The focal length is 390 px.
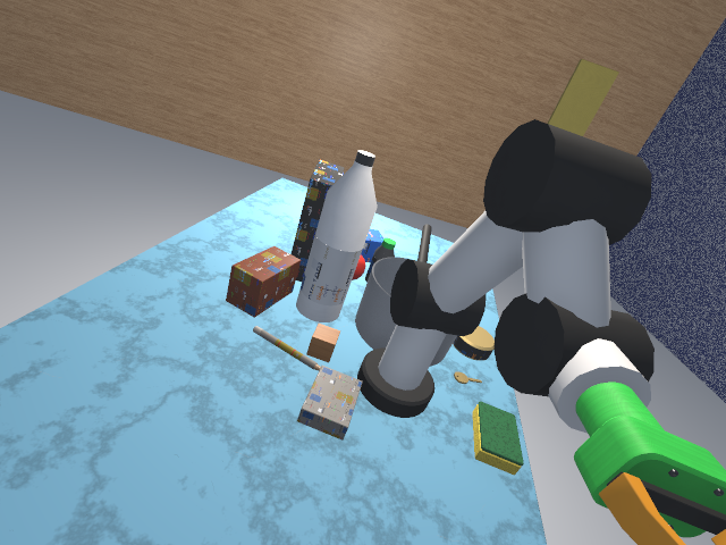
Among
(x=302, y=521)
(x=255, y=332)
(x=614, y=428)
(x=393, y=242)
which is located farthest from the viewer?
(x=393, y=242)

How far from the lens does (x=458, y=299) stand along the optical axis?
1.569ft

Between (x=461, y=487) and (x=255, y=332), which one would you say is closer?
(x=461, y=487)

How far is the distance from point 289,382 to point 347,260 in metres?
0.22

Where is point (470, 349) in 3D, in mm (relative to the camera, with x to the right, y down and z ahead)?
(211, 151, 765)

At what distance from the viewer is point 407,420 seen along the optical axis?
589 millimetres

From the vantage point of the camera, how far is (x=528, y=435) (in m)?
1.57

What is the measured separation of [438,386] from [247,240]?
537mm

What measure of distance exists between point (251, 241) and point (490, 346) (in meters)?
0.57

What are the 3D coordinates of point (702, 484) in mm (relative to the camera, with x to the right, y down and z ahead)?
(203, 126, 233)

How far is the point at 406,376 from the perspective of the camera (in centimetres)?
57.8

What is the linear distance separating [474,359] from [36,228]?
1.96 m

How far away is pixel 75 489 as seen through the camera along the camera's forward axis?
1.249ft

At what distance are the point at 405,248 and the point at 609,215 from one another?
2.756ft

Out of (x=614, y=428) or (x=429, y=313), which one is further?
(x=429, y=313)

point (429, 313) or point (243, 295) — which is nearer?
point (429, 313)

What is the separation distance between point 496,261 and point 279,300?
1.488 feet

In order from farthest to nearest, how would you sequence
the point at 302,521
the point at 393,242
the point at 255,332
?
the point at 393,242 > the point at 255,332 > the point at 302,521

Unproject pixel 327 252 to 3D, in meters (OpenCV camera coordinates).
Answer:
(-0.061, -0.034, 0.660)

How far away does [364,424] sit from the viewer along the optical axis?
0.56 meters

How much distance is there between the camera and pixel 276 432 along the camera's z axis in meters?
0.50

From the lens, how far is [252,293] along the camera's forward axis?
662mm

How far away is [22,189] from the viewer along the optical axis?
195.9cm
